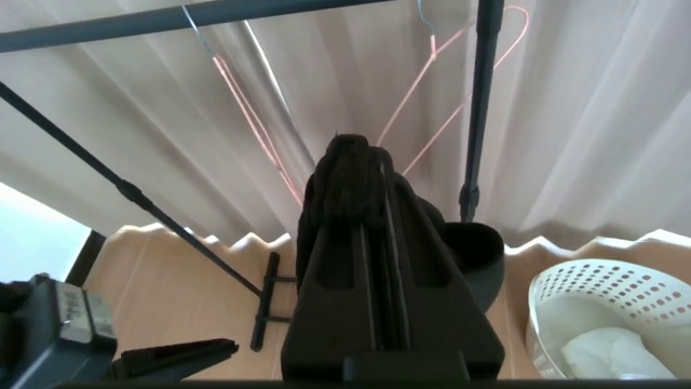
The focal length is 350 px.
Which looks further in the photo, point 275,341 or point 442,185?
point 275,341

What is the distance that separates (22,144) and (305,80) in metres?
1.00

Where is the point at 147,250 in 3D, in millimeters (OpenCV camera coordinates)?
(-1025, 278, 1824)

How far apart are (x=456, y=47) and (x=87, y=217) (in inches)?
67.72

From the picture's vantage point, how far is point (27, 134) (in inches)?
41.22

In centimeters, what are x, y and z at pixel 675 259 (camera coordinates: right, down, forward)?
(117.7, 22.2, 122.7)

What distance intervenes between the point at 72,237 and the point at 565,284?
7.082ft

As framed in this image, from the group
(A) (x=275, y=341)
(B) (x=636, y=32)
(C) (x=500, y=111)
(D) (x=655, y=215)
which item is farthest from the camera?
(A) (x=275, y=341)

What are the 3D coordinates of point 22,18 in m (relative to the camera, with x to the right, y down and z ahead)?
(-0.641, -0.356, 0.692)

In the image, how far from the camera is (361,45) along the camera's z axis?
670 millimetres

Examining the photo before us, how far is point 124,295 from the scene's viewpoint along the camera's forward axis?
66.94 inches

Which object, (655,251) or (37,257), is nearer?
(655,251)

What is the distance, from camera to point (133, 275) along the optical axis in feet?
5.76

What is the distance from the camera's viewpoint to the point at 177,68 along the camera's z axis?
2.486ft

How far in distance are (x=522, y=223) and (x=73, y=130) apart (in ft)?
4.63

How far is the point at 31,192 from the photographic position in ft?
4.63

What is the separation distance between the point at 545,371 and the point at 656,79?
0.78m

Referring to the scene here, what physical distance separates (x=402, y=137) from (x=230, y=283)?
1109mm

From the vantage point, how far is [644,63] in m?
0.63

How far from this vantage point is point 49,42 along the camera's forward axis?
0.44 meters

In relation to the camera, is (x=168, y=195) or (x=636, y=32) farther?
(x=168, y=195)

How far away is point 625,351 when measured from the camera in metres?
1.00

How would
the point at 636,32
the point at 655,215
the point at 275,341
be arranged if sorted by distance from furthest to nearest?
the point at 275,341
the point at 655,215
the point at 636,32
